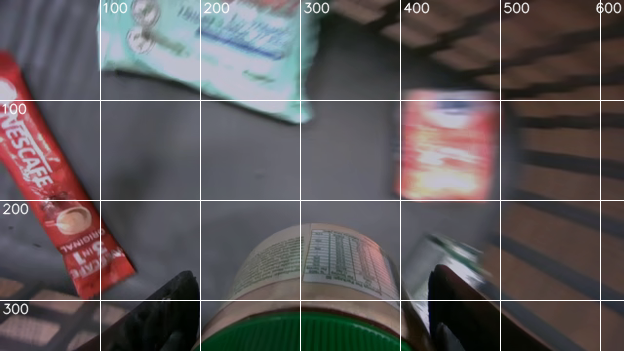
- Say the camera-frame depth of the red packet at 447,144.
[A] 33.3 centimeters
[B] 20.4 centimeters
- B
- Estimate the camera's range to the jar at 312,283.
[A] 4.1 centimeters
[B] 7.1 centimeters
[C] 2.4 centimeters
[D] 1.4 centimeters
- B
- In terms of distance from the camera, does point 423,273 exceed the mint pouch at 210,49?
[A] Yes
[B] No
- A
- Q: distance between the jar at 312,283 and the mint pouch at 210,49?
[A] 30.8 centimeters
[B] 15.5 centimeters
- B
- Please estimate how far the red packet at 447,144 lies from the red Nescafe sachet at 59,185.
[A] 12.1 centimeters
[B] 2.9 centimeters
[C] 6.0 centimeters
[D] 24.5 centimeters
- D
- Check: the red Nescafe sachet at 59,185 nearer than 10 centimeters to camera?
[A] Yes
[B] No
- B
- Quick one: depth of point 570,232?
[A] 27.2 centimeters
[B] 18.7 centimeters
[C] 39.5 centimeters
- B
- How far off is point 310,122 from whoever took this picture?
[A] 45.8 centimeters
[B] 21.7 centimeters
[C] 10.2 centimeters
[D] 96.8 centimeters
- B
